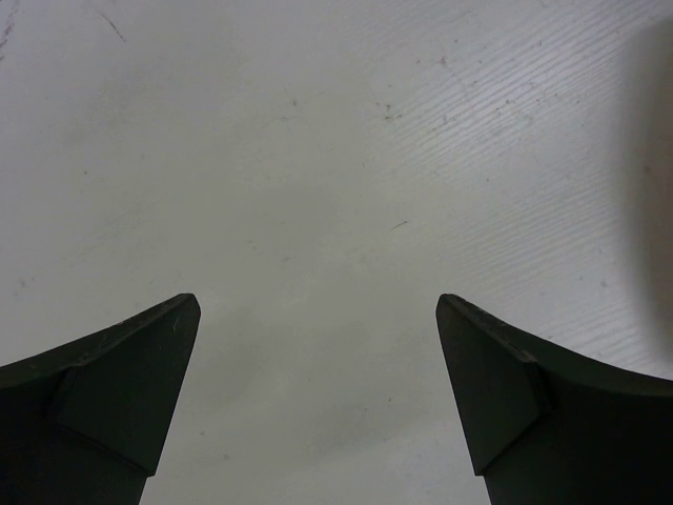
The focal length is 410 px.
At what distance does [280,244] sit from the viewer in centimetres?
26.8

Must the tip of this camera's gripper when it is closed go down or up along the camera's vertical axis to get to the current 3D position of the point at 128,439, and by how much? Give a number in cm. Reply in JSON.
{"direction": "down", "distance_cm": 2.9}

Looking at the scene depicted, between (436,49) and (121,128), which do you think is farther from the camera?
(121,128)

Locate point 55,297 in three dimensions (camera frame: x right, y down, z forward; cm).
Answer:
(-20.4, 2.9, 30.2)

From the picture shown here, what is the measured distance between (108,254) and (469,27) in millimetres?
276

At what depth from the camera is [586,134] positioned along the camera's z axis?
23.0 cm

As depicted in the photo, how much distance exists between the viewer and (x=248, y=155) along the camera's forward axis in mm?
264

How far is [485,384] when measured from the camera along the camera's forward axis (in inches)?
4.12

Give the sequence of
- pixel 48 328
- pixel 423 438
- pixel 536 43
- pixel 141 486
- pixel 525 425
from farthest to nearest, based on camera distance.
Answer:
pixel 48 328
pixel 423 438
pixel 536 43
pixel 141 486
pixel 525 425

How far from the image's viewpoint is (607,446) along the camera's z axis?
0.192ft

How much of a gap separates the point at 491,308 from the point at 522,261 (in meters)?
0.034

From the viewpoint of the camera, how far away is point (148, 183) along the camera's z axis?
0.278 meters

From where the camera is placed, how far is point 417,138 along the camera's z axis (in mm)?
246

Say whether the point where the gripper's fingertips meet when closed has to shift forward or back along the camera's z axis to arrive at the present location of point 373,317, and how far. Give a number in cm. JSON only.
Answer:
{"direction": "forward", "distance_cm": 11.5}

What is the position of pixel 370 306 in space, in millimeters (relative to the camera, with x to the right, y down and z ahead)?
(27, 31, 264)

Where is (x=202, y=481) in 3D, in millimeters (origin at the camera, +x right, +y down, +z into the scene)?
(-94, 166, 302)

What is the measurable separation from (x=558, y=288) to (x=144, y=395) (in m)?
0.231

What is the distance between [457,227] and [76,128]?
0.873 ft

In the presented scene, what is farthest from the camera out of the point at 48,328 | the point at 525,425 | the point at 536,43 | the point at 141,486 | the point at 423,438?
the point at 48,328

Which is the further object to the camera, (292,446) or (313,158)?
(292,446)

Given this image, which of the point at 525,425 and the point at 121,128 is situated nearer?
the point at 525,425

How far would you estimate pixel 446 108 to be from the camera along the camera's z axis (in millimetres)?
241

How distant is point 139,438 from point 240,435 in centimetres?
20.0

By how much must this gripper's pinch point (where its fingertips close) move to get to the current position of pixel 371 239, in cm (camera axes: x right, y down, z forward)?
(3.2, -2.9, 10.8)

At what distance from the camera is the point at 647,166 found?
227 millimetres

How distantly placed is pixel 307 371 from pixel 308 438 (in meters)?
0.048

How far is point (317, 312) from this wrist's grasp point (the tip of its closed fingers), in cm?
12.2
